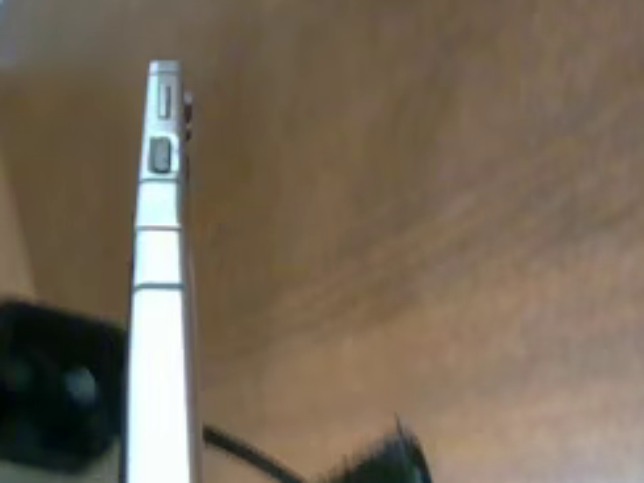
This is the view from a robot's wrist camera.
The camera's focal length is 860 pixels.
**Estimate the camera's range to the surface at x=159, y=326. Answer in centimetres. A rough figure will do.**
Its depth is about 10cm.

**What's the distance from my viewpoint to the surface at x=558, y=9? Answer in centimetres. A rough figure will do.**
32cm, roughly.

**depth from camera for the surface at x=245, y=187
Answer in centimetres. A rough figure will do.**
Estimated at 51cm.

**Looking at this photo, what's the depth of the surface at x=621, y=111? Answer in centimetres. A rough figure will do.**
Close to 31cm.

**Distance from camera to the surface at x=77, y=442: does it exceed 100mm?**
yes

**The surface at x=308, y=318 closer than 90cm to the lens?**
yes

